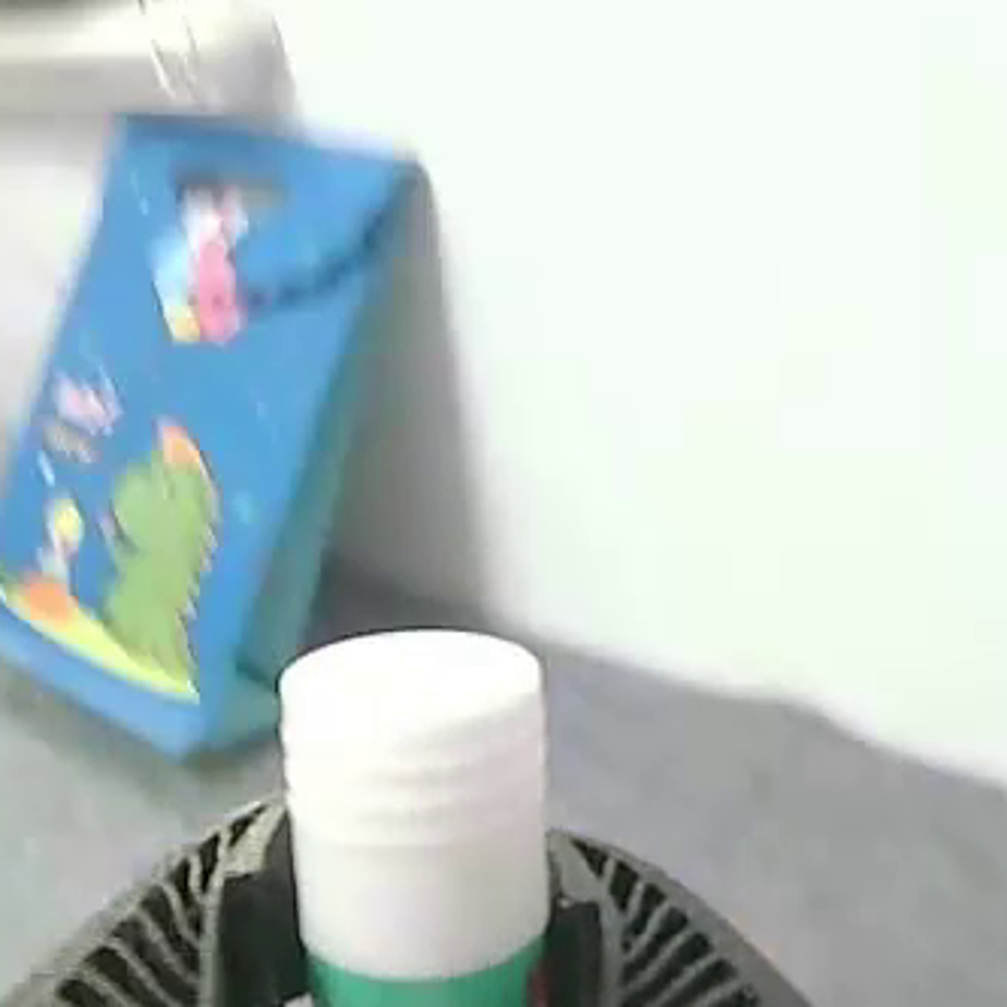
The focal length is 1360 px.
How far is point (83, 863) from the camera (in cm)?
54.2
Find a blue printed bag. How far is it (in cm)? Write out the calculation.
Position in the image: (192, 446)
Edge pixels: (97, 712), (290, 136)
Span in pixels = √((290 - 97)² + (712 - 136)²) = 607 px
Physical span ≈ 26.9 cm
Distance from the camera = focal length · physical span / span in pixels = 1360 · 26.9 / 607 = 60.3 cm
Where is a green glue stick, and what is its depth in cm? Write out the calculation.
Position in the image: (418, 987)
Edge pixels: (312, 982), (539, 974)
Span in pixels = √((539 - 312)² + (982 - 974)²) = 227 px
Physical span ≈ 1.9 cm
Distance from the camera = focal length · physical span / span in pixels = 1360 · 1.9 / 227 = 11.4 cm
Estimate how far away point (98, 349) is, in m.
0.664
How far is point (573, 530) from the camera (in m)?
0.608
